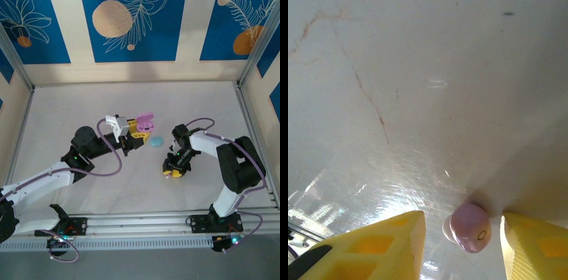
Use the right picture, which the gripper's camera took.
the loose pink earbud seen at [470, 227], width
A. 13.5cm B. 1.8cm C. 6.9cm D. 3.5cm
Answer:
B
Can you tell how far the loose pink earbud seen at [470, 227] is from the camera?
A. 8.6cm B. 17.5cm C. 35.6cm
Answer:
A
